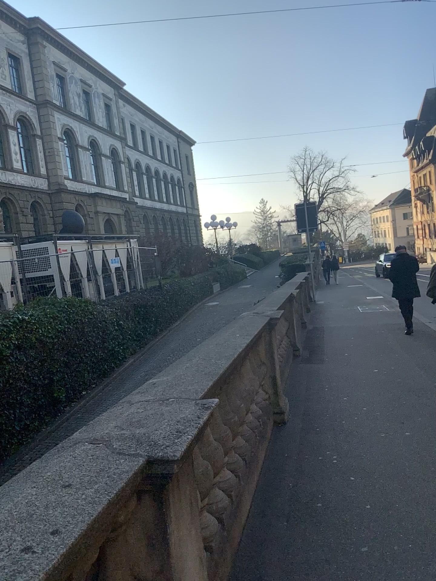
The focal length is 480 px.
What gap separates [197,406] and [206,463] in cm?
40

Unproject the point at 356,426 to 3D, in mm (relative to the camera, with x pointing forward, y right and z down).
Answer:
(4320, 1251, 1279)

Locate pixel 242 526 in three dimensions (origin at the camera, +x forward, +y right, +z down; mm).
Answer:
(2791, 151, 1405)

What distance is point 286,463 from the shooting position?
3.69 meters

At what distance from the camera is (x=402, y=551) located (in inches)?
99.7

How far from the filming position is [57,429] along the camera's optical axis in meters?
1.68

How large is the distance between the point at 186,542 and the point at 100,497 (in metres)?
0.70

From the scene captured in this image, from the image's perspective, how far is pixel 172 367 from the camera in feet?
7.62

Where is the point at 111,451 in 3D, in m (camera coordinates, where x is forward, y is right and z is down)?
(1.35, -0.30, 0.47)

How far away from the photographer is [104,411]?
1809mm

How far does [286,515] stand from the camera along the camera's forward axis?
293 centimetres

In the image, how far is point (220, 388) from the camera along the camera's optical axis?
269 centimetres

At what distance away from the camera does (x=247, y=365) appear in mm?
3822

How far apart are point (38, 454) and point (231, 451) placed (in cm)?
172

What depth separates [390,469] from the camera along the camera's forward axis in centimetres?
344
